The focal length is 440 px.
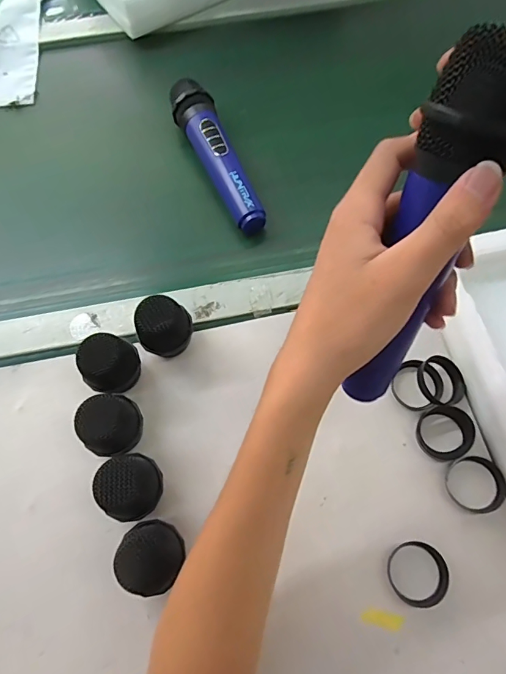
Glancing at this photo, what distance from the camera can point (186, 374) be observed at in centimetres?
40.0

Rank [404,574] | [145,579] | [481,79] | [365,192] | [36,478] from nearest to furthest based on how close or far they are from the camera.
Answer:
[481,79]
[365,192]
[145,579]
[404,574]
[36,478]

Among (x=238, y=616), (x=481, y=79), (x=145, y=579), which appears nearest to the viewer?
(x=481, y=79)

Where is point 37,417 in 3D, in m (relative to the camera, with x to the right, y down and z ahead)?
(-0.193, 0.073, 0.392)

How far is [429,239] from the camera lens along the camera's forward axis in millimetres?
192

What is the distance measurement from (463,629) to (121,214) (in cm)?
51.5

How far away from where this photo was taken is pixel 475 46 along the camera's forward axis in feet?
0.571

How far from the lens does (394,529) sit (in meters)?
0.351

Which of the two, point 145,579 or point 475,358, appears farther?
point 475,358

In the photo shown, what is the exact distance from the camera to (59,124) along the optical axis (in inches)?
22.53

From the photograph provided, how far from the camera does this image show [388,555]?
342 mm

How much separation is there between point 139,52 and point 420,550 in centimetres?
68.8

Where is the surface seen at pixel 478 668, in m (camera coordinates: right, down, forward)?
(0.161, 0.238, 0.313)

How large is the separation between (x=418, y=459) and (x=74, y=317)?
340 millimetres

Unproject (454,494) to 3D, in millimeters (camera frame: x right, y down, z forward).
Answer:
(165, 129, 357)

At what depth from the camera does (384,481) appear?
36.5 cm

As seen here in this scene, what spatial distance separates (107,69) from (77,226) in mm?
238

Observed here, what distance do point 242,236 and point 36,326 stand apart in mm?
227

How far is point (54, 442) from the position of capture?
387 millimetres

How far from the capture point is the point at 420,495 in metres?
0.359

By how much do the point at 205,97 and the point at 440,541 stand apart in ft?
1.630

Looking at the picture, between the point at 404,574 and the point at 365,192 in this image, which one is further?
the point at 404,574

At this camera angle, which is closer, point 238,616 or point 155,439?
point 238,616
